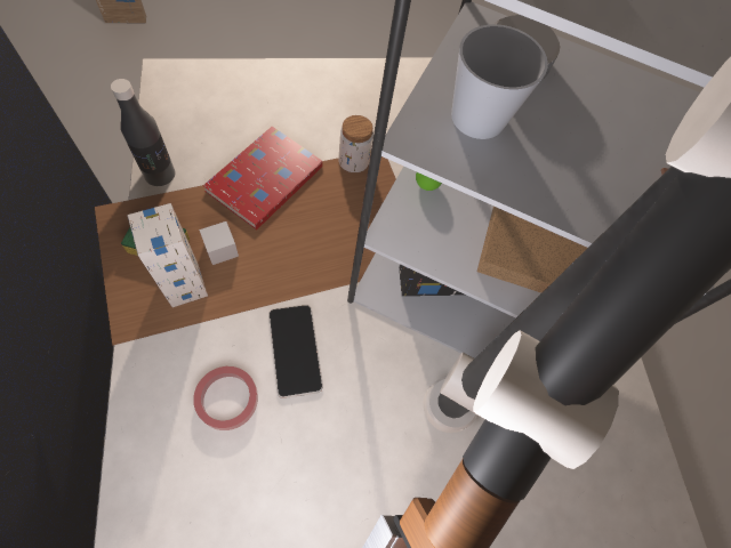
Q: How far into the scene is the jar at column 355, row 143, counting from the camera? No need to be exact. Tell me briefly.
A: About 39 inches from the camera.
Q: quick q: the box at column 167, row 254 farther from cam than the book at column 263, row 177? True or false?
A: false
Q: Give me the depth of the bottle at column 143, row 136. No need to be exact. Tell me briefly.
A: Estimated at 35 inches.
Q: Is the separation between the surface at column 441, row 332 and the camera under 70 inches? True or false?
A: true
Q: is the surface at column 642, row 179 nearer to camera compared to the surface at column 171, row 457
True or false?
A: true
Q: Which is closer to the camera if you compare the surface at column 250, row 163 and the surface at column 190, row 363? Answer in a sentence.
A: The surface at column 190, row 363 is closest.
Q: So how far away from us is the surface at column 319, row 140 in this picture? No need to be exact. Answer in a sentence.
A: The surface at column 319, row 140 sits about 43 inches away.
